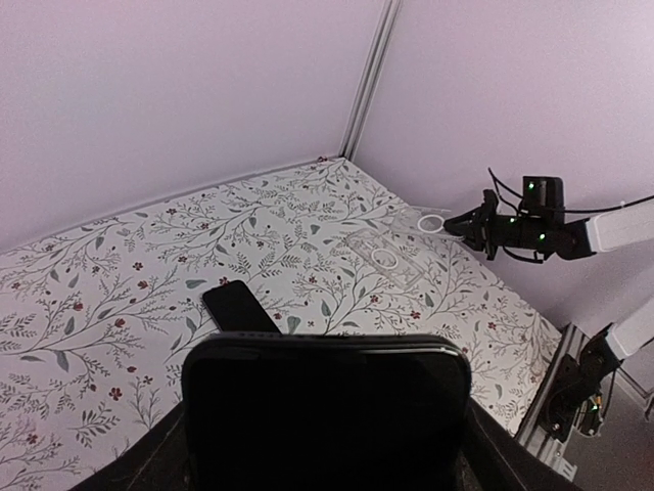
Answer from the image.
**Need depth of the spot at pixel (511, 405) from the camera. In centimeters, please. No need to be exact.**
Roughly 45 cm

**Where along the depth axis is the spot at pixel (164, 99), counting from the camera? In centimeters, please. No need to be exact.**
Roughly 52 cm

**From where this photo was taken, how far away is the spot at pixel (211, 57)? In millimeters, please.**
Roughly 528 mm

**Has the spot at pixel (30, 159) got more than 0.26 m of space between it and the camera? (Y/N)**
Y

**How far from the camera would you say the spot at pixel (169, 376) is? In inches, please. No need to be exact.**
Roughly 15 in

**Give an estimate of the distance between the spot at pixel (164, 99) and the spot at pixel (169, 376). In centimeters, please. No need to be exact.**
Roughly 44 cm

